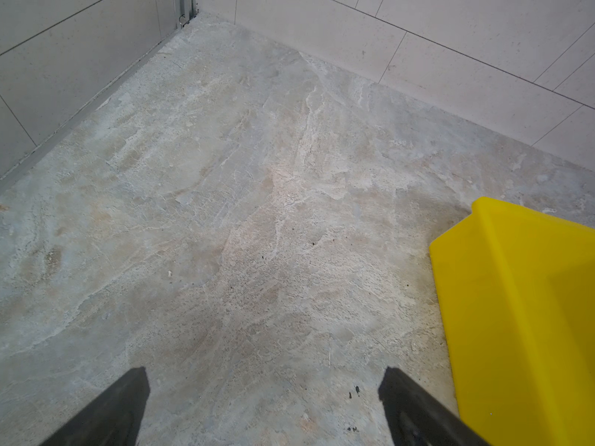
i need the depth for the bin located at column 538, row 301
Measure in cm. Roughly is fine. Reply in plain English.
31cm.
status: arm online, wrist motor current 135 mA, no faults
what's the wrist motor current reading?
135 mA
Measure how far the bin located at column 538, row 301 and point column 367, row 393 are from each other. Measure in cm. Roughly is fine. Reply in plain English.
Approximately 24cm.
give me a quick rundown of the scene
A mottled gray, stone-look surface fills most of the view, with pale paneled walls meeting at a corner behind it. A bright yellow plastic container is partly visible at the right edge. Two dark gripper fingers show at the bottom, and a few small dark specks are scattered on the surface.
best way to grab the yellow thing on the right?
Pinch it by an upper edge
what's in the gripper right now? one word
Nothing
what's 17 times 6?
102
